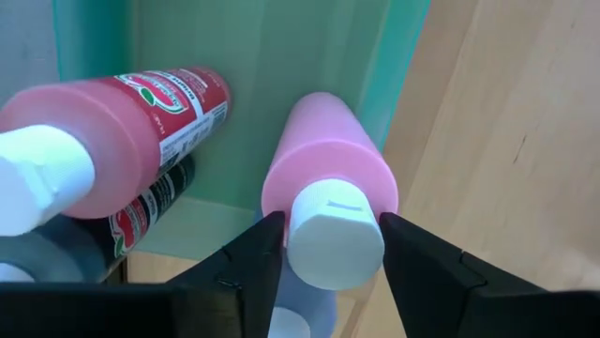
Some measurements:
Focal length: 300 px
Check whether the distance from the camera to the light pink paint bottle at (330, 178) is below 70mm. no
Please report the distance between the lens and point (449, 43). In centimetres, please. I'd estimate 21.2cm.
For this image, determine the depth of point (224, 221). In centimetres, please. Approximately 27.1cm.
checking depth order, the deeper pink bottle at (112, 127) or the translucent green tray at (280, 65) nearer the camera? The deeper pink bottle is the nearer one.
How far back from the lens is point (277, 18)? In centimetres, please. Approximately 21.0cm.
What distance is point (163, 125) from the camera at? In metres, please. Point (163, 125) sits about 0.124m away.
